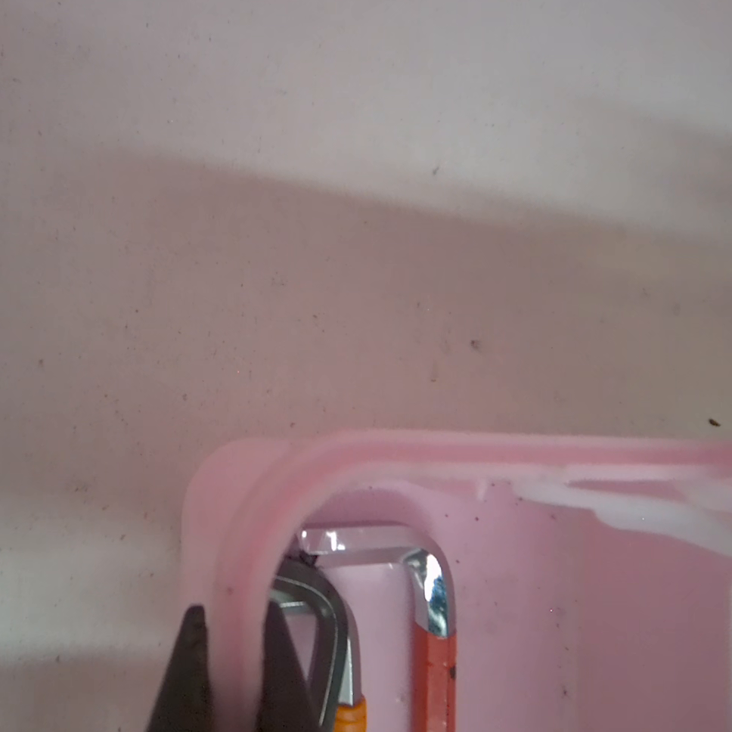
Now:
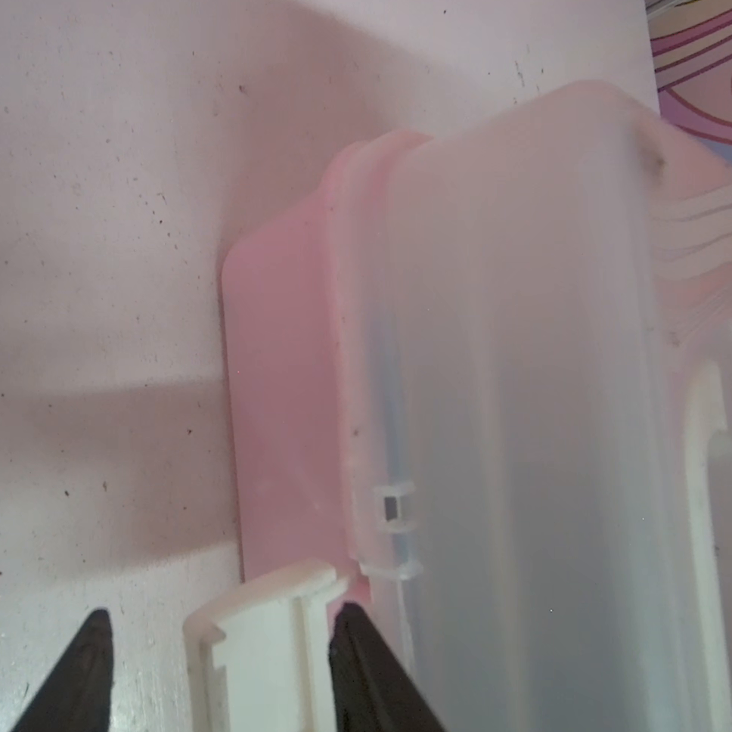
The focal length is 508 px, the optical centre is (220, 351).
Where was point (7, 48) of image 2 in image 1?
[197, 327]
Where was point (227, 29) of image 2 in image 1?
[466, 269]
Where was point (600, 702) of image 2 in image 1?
out of view
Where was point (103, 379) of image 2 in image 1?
hidden
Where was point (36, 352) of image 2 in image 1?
hidden
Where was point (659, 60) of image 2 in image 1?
out of view
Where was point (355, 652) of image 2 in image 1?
on the gripper
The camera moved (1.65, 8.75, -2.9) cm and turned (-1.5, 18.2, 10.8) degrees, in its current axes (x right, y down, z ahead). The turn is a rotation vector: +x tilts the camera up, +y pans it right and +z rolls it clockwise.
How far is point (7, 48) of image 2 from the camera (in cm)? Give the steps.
Match in image 1: (197, 327)
Lens distortion: small, but non-square pixels can throw off triangulation
Depth ≈ 16.5 cm
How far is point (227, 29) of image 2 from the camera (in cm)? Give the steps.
Match in image 1: (466, 269)
Lens distortion: small, but non-square pixels can throw off triangulation
Depth ≈ 21.6 cm
